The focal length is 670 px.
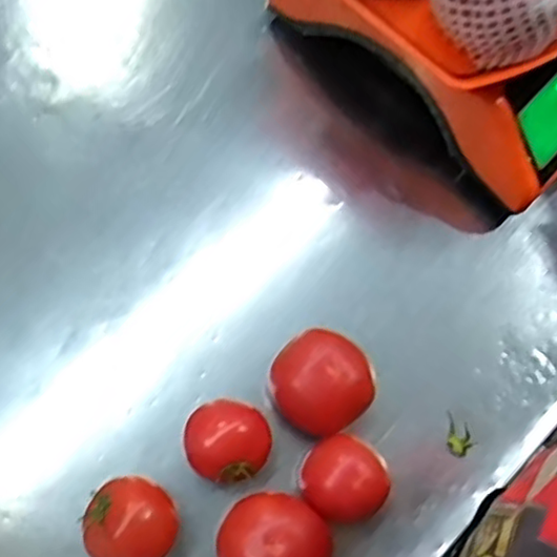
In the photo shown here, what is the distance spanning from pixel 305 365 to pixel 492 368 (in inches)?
6.82

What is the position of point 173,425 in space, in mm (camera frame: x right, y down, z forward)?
(-85, 120, 529)

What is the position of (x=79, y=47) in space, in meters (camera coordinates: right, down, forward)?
(-0.182, -0.206, 0.624)

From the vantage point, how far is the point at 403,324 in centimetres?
56.8

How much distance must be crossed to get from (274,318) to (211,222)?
102 millimetres

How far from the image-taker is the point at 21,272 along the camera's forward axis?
0.555 meters

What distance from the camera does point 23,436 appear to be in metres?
0.515

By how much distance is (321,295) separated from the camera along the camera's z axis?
0.568 metres

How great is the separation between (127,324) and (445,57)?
0.311 meters

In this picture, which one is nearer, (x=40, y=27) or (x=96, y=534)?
(x=96, y=534)

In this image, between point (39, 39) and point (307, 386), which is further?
point (39, 39)

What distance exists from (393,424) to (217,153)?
0.918 ft

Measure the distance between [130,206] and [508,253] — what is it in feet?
1.078

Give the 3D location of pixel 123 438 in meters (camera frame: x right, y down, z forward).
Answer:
(-0.126, 0.130, 0.522)

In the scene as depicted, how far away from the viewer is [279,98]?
62.8cm

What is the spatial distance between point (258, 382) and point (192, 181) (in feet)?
0.613

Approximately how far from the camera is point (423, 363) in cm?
56.2

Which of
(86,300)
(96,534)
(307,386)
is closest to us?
(96,534)

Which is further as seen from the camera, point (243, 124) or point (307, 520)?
point (243, 124)

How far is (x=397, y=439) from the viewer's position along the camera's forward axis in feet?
1.804

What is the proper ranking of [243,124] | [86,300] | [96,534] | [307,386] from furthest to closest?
1. [243,124]
2. [86,300]
3. [307,386]
4. [96,534]

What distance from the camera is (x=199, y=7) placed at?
0.639 m

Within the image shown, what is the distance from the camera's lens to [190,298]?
21.90 inches
